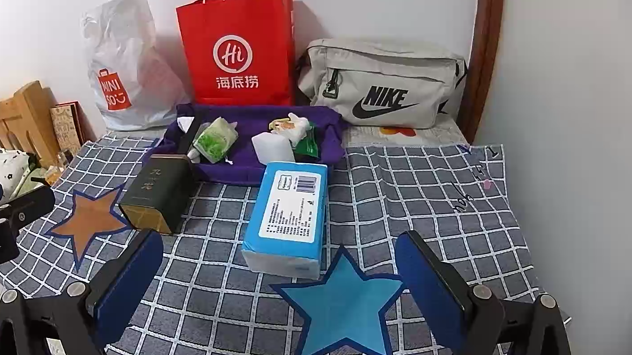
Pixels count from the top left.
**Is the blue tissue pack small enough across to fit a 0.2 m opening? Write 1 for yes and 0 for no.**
1

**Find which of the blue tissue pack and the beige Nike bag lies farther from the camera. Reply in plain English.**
Probably the beige Nike bag.

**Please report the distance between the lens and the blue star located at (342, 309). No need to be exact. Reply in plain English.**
Depth: 0.27 m.

